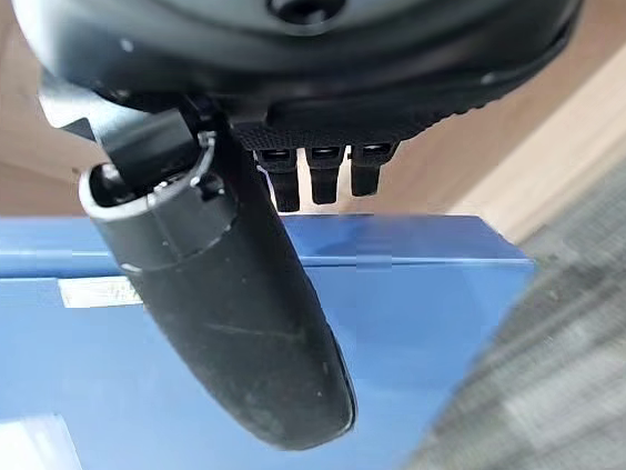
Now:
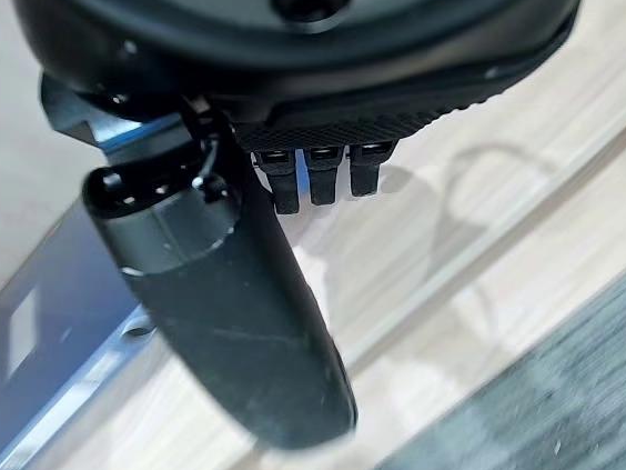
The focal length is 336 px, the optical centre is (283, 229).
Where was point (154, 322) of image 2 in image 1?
on the gripper
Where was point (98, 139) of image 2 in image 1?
on the gripper
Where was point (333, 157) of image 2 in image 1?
on the gripper
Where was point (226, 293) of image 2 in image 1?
on the gripper
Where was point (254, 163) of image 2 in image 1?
on the gripper
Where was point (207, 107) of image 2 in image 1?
on the gripper
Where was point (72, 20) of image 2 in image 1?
on the gripper
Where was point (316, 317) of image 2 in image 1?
on the gripper
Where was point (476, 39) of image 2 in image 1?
on the gripper
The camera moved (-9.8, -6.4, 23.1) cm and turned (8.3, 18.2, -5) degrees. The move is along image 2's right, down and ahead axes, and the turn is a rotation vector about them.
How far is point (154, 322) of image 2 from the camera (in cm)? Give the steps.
In image 1: it moves with the camera, so can't triangulate
Depth ≈ 6.7 cm
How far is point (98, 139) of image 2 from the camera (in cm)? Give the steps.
In image 1: it moves with the camera, so can't triangulate
Depth ≈ 6.1 cm
